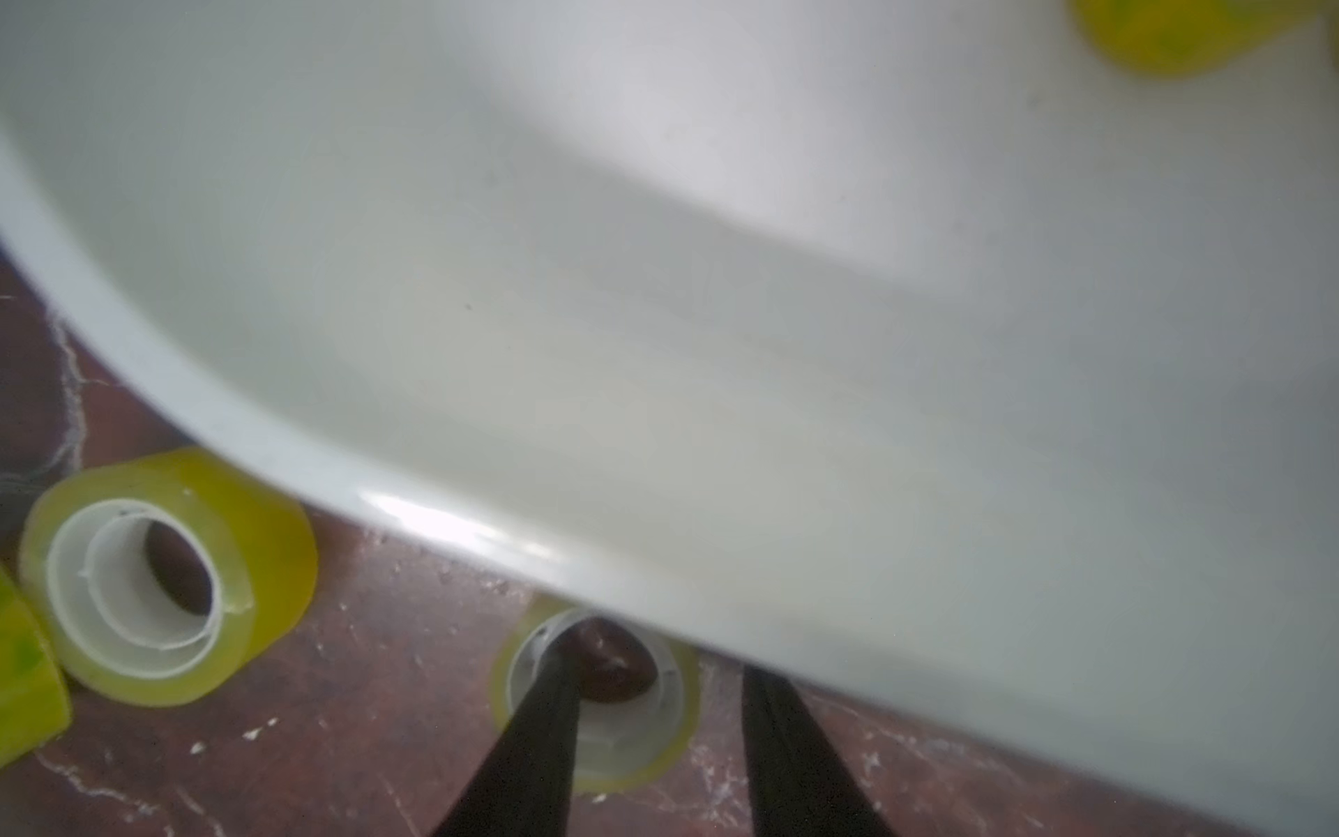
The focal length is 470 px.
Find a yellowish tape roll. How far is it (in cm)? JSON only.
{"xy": [146, 652], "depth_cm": 9.8}
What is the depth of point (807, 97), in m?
0.091
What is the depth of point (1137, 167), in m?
0.091
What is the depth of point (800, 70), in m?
0.090
